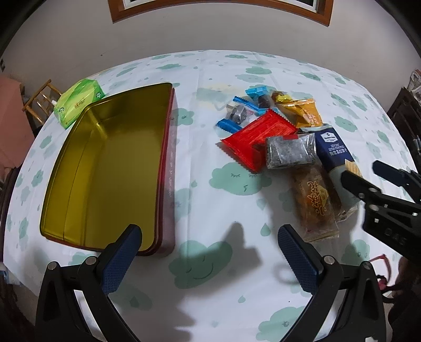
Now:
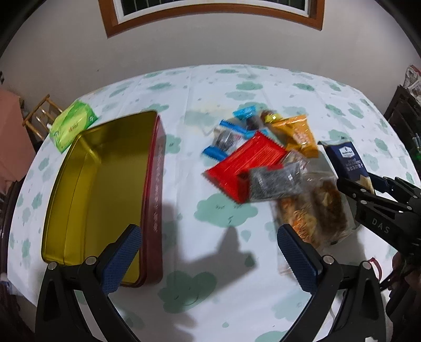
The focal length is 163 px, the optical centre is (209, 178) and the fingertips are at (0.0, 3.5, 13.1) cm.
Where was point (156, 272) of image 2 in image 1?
[169, 242]
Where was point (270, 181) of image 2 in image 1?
[285, 150]
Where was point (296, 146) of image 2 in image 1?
[306, 125]
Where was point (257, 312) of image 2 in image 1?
[273, 287]
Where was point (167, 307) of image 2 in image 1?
[178, 281]
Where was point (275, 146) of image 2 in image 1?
[286, 123]
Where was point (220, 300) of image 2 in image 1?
[236, 271]
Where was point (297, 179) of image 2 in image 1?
[311, 150]
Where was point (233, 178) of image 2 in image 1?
[248, 148]
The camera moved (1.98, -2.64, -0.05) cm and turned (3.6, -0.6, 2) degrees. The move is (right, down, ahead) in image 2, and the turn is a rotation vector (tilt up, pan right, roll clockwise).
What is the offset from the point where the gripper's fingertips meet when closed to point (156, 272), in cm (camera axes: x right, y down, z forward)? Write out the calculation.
In image 1: (169, 242)
Lens distortion: too large to triangulate
Estimated depth ≈ 13.7 cm
Right of the camera ≈ -5.3 cm
Down from the camera ≈ 9.4 cm
Offset = (right, down, depth) − fingertips = (-5.3, 9.4, 13.7) − (0.0, 3.5, 13.1) = (-5.3, 5.9, 0.6) cm
Between the fingers? no
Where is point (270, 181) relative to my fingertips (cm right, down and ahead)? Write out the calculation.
In image 1: (285, 150)
Lens distortion: too large to triangulate
Estimated depth ≈ 16.1 cm
Right of the camera ≈ 6.3 cm
Down from the camera ≈ 0.3 cm
Offset = (right, down, depth) − fingertips = (6.3, 0.3, 16.1) − (0.0, 3.5, 13.1) = (6.3, -3.2, 3.0) cm
Between the fingers? no
